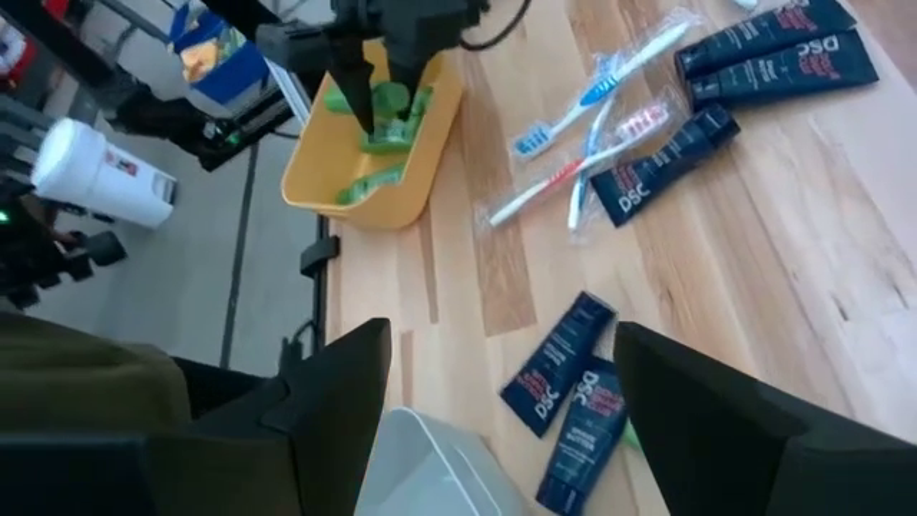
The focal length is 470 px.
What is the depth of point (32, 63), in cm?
266.9
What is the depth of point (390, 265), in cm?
46.6
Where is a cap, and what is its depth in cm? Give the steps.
Location: (714, 121)
Edge pixels: (705, 109), (729, 140)
Apparent span = √((729 − 705)² + (140 − 109)²) = 39 px
Real span ≈ 2.6 cm
Depth = focal length × real span ÷ apparent span = 470 × 2.6 ÷ 39 = 31.3 cm
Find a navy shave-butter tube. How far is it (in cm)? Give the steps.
Location: (539, 386)
Edge pixels: (519, 416), (608, 305)
Apparent span = √((608 − 519)² + (416 − 305)²) = 142 px
Real span ≈ 10.2 cm
Depth = focal length × real span ÷ apparent span = 470 × 10.2 ÷ 142 = 33.8 cm
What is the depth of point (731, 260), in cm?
30.0
